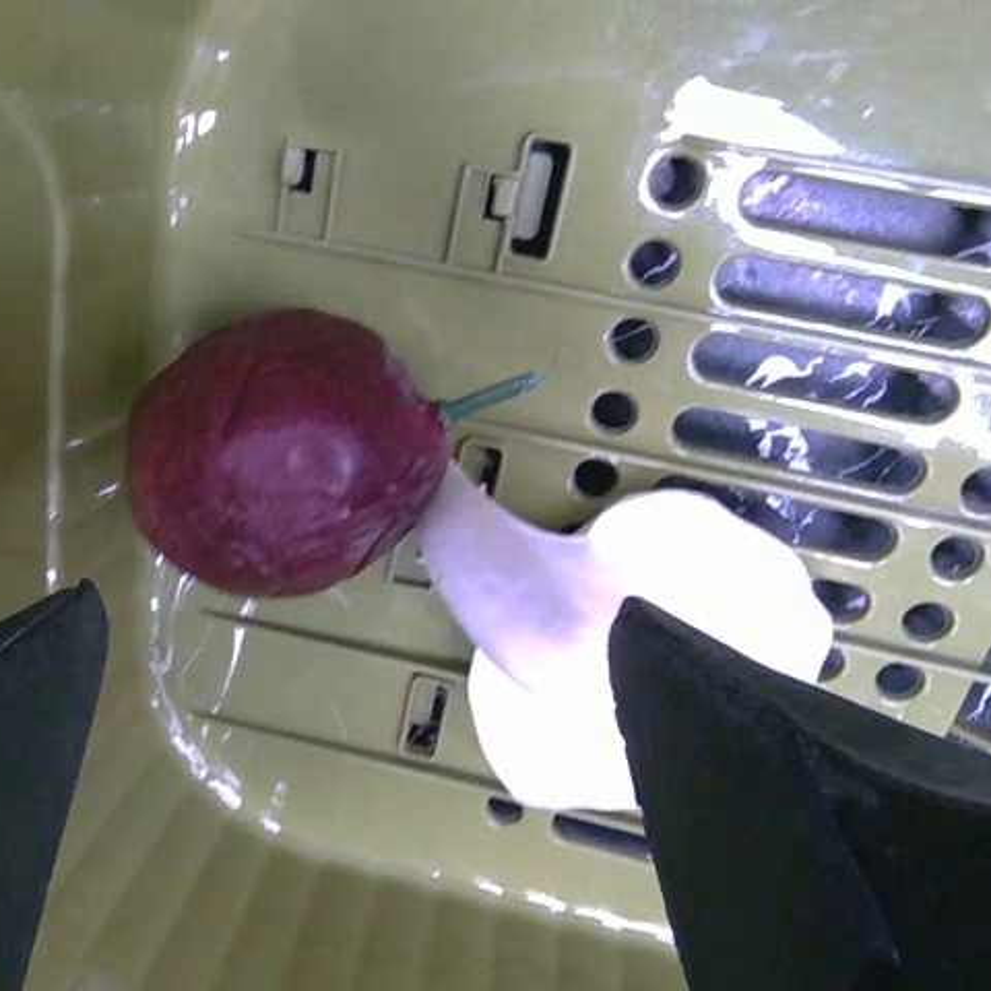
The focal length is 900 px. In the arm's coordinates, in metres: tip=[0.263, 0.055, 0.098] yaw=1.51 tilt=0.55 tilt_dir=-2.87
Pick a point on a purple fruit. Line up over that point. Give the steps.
Purple fruit: at (285, 449)
Going straight down, the gripper lands at: (377, 565)
Error right in the picture: about -0.014 m
Error up in the picture: about 0.024 m
Picture right, in the arm's axes = (cos(yaw), sin(yaw)) = (cos(1.51), sin(1.51)) = (0.061, 0.998)
Picture up, in the arm's axes = (-sin(yaw), cos(yaw)) = (-0.998, 0.061)
Move = error right * picture right + error up * picture up = -0.014 * (0.061, 0.998) + 0.024 * (-0.998, 0.061) = (-0.025, -0.013) m
Target = tip + move = (0.263, 0.055) + (-0.025, -0.013) = (0.238, 0.042) m
Length of the move = sqrt((-0.025)^2 + (-0.013)^2) = 0.028 m
Lined up before the move (within 0.02 m)? 0.028 >= 0.02, so no
